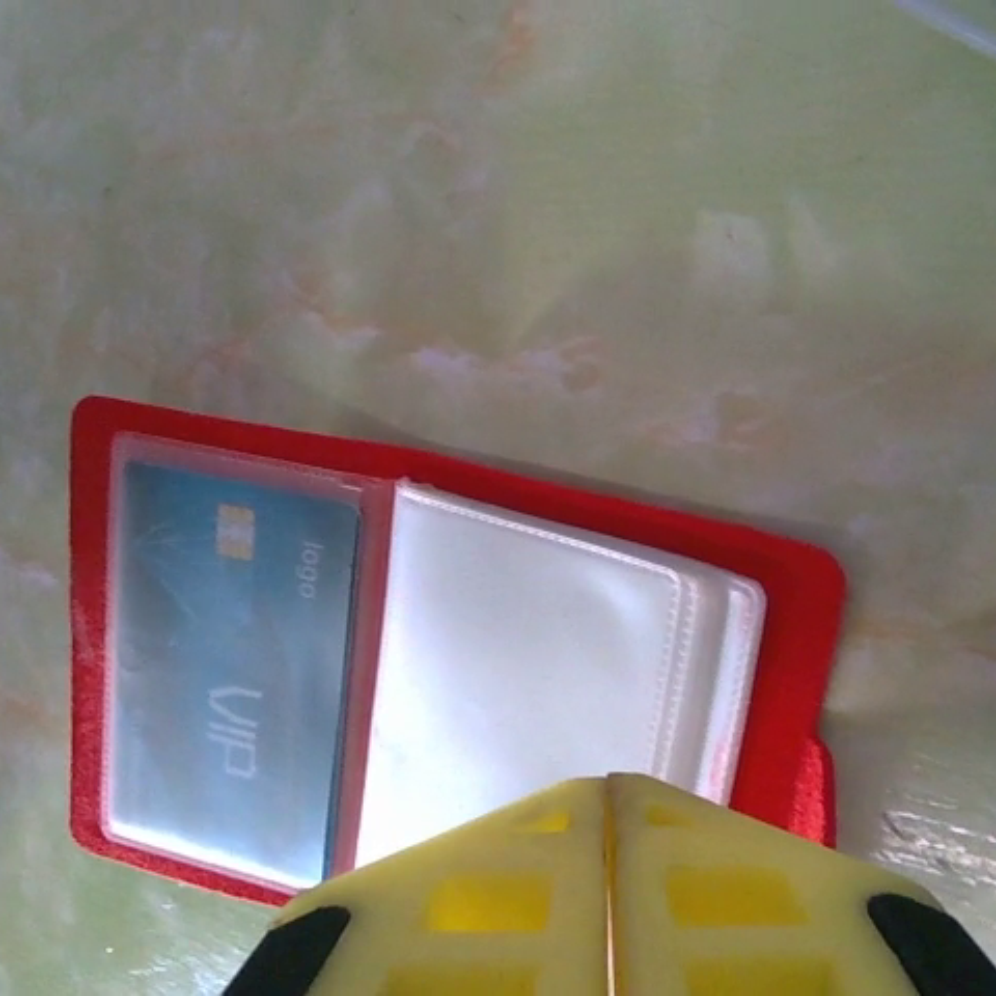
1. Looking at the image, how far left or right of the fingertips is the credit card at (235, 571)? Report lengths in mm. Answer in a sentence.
Compared with the fingertips, the credit card at (235, 571) sits off to the side by 78 mm to the left.
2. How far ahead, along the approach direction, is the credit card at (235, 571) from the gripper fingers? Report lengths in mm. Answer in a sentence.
Moving straight along its axis, the tool tip reaches the level of the credit card at (235, 571) after 79 mm.
